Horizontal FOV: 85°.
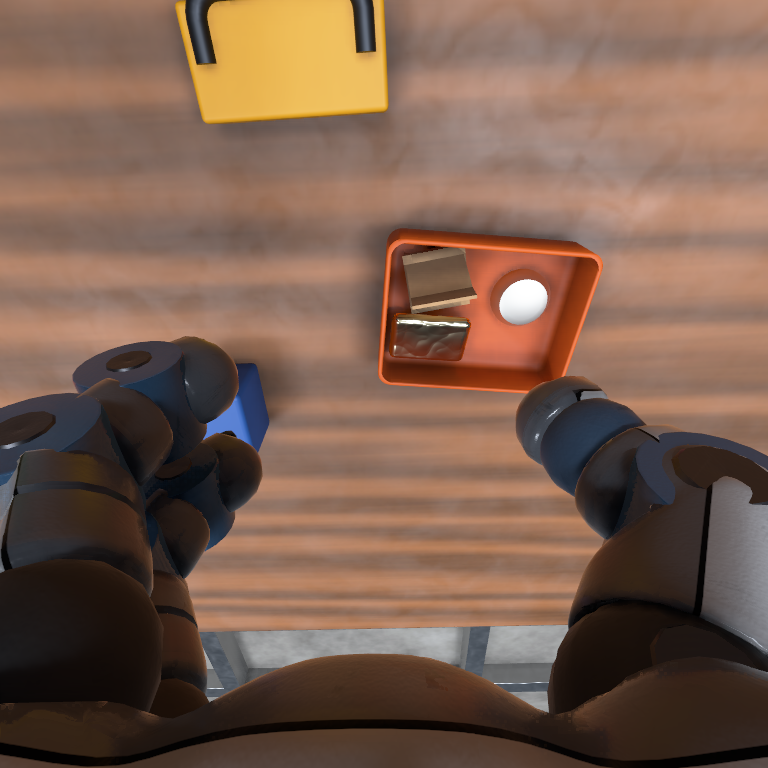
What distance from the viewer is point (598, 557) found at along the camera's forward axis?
0.220ft

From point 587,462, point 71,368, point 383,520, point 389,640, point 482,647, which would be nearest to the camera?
point 587,462

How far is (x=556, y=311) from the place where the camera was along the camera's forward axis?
0.296 meters

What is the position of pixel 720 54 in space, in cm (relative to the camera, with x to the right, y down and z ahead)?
(18.1, -17.7, 22.4)

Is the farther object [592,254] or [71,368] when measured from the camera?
[71,368]

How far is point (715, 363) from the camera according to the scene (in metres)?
0.323

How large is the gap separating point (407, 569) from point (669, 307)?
0.353m

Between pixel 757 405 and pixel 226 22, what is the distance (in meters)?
0.453

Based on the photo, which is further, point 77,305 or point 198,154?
point 77,305

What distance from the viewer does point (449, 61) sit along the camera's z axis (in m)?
0.225

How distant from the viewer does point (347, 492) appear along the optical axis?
0.396m

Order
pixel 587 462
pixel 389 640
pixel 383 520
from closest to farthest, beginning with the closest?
1. pixel 587 462
2. pixel 383 520
3. pixel 389 640

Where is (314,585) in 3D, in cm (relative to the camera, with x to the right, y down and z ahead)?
(-7.9, 23.0, 47.4)

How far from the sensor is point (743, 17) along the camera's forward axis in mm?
216

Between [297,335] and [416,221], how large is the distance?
11.7cm

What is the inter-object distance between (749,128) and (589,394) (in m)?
0.264

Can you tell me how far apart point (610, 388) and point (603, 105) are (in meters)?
0.198

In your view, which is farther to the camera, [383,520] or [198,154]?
[383,520]

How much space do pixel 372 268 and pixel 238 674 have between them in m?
2.560

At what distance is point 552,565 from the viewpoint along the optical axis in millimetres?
455

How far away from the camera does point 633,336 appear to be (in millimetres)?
311

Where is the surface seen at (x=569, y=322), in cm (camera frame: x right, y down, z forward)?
(12.5, -4.2, 28.1)

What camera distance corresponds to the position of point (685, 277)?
287 mm
